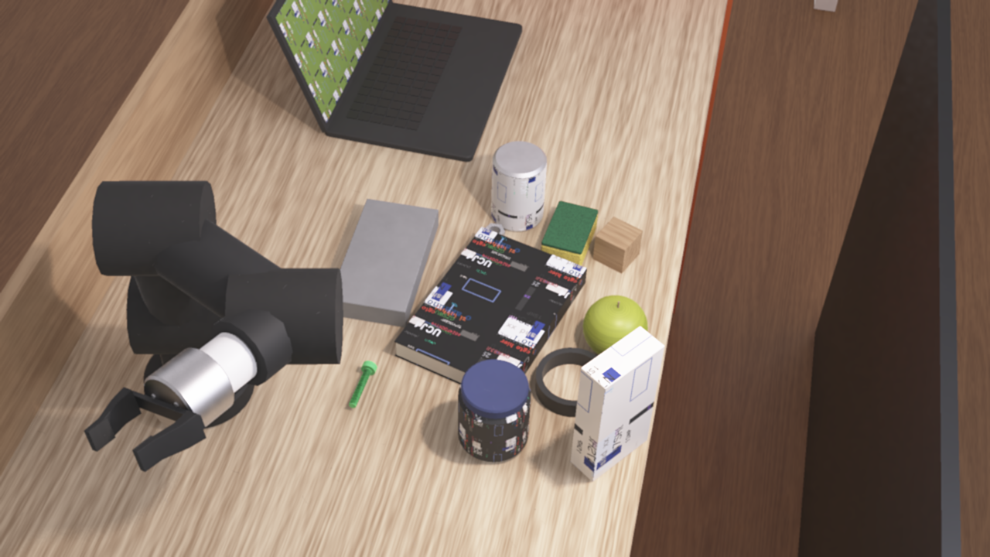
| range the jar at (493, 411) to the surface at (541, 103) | 2.2 ft. |
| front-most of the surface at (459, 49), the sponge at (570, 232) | The sponge at (570, 232). |
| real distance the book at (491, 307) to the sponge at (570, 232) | 0.6 ft. |
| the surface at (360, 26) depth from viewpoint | 6.8 ft. |
